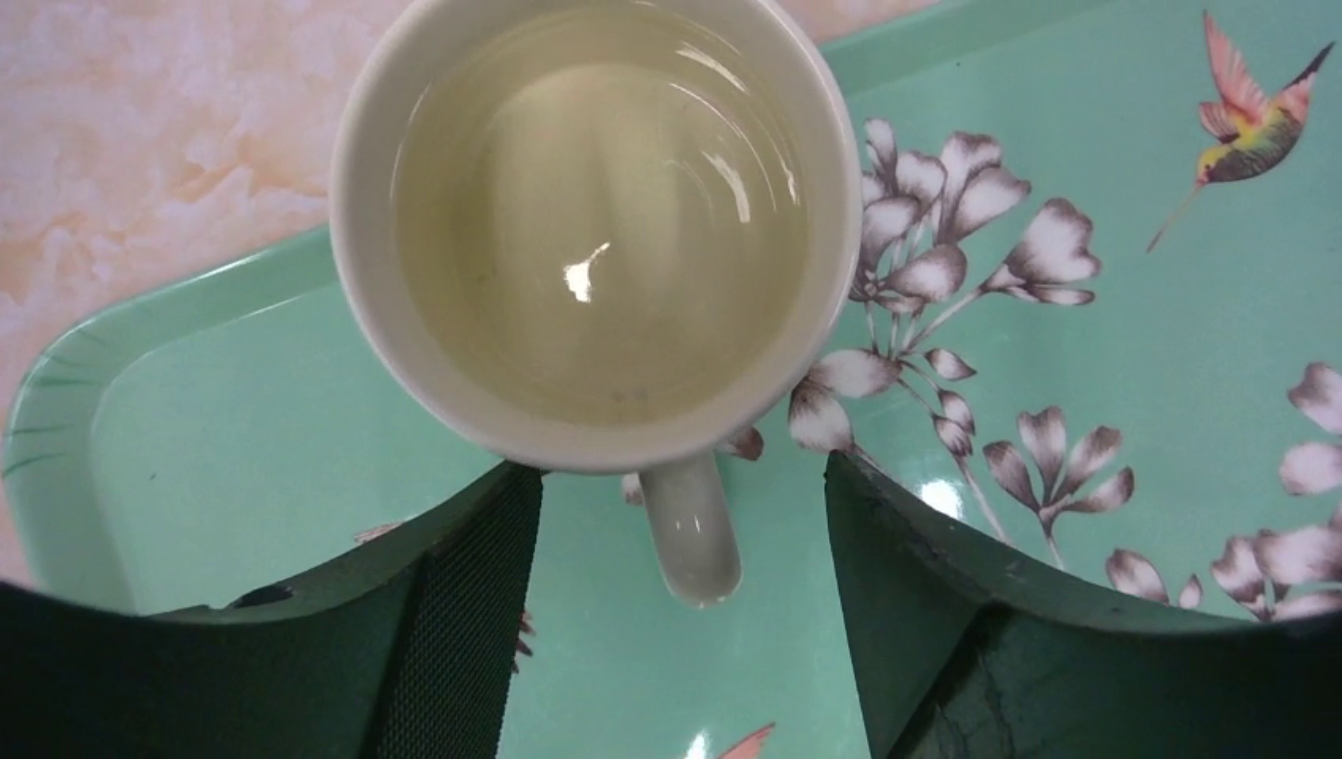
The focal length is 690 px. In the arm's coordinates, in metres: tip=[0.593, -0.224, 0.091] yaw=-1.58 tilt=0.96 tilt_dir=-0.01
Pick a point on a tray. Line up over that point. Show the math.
Tray: at (1106, 415)
Going straight down, the gripper lands at: (682, 468)
Offset right in the picture: about 0.127 m
Offset up in the picture: about 0.013 m
Picture right, in the arm's axes = (cos(yaw), sin(yaw)) = (cos(-1.58), sin(-1.58)) = (-0.009, -1.000)
Picture up, in the arm's axes = (-sin(yaw), cos(yaw)) = (1.000, -0.009)
Move = offset right * picture right + offset up * picture up = 0.127 * (-0.009, -1.000) + 0.013 * (1.000, -0.009) = (0.012, -0.127) m
New position = tip + move = (0.593, -0.224) + (0.012, -0.127) = (0.605, -0.351) m
Length of the move = sqrt(0.012^2 + (-0.127)^2) = 0.128 m
Lined up before the move (within 0.02 m)? 0.128 >= 0.02, so no
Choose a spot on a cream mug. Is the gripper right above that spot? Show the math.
Cream mug: at (659, 449)
Going straight down, the gripper lands at: (682, 468)
Offset right in the picture: about -0.004 m
Offset up in the picture: about 0.004 m
Picture right, in the arm's axes = (cos(yaw), sin(yaw)) = (cos(-1.58), sin(-1.58)) = (-0.009, -1.000)
Picture up, in the arm's axes = (-sin(yaw), cos(yaw)) = (1.000, -0.009)
Move = offset right * picture right + offset up * picture up = -0.004 * (-0.009, -1.000) + 0.004 * (1.000, -0.009) = (0.004, 0.004) m
New position = tip + move = (0.593, -0.224) + (0.004, 0.004) = (0.597, -0.220) m
Length of the move = sqrt(0.004^2 + 0.004^2) = 0.006 m
Lined up (within 0.02 m)? 0.006 < 0.02, so yes
